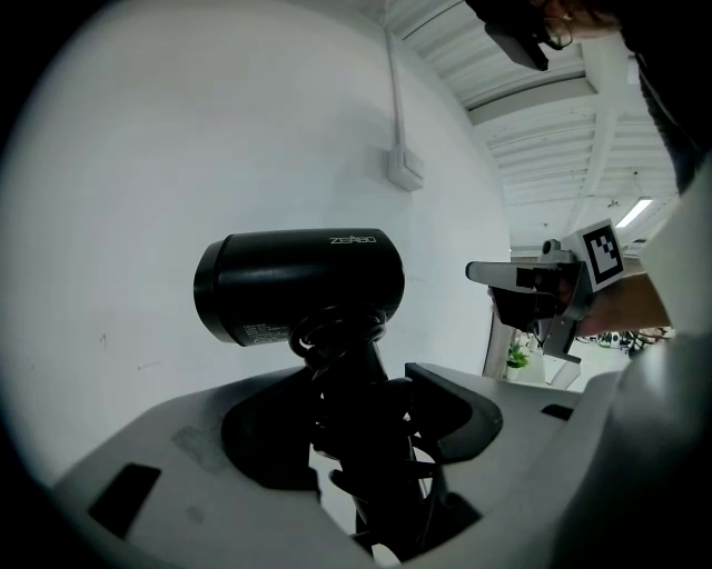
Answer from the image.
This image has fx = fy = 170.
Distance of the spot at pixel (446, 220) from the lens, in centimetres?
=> It's roughly 50.7 cm from the lens.
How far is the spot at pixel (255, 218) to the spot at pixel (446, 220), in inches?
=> Straight line: 21.6 in.
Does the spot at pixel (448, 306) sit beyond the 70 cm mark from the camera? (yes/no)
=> No
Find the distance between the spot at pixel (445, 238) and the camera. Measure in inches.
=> About 19.7 in.
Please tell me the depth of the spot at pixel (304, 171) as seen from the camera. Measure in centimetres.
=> It's about 24.1 cm away.
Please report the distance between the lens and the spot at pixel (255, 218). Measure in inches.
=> Estimated at 8.2 in.
